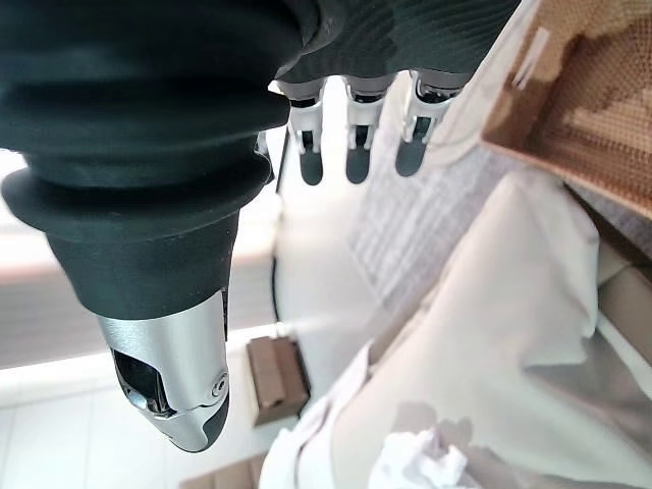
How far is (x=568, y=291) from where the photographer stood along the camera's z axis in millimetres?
404

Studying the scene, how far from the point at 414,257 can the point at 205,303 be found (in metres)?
1.055

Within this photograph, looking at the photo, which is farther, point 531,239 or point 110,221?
point 531,239

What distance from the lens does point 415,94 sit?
134 mm

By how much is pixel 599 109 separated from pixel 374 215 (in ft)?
2.638

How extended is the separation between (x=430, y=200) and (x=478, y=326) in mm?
615

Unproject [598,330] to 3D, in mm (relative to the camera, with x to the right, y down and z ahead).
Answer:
(356, 89, 399)

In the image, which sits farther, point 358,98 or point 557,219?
point 557,219

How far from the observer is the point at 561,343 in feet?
1.248

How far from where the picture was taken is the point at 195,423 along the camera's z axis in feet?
0.247

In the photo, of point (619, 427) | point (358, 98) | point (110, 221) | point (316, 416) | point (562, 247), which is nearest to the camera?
point (110, 221)

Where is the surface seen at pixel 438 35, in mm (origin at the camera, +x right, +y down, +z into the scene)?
(35, -63, 90)

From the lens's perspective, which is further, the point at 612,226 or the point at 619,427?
the point at 612,226

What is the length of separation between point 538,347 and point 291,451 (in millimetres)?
947

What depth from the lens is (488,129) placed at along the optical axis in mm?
536

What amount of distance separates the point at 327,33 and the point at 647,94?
22.64 inches

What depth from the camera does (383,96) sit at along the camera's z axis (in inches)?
5.41

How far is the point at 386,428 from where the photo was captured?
1.754ft

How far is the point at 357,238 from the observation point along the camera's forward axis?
54.49 inches

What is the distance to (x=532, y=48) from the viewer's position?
1.571 ft

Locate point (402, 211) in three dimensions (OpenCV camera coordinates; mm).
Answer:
(306, -163, 1087)

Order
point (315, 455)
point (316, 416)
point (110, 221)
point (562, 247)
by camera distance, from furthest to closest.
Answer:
1. point (316, 416)
2. point (315, 455)
3. point (562, 247)
4. point (110, 221)
